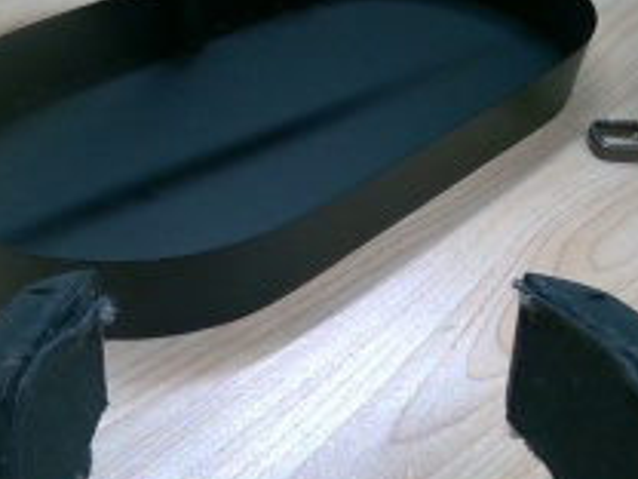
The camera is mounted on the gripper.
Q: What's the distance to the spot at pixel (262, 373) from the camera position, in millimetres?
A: 179 millimetres
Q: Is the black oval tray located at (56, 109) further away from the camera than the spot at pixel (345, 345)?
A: Yes
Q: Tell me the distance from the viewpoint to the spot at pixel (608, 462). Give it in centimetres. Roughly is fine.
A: 8 centimetres
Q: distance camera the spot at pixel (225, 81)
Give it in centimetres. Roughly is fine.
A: 29 centimetres
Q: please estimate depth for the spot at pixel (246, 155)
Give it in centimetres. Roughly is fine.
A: 25 centimetres
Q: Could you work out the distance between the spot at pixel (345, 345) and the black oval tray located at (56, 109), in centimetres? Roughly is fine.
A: 16 centimetres
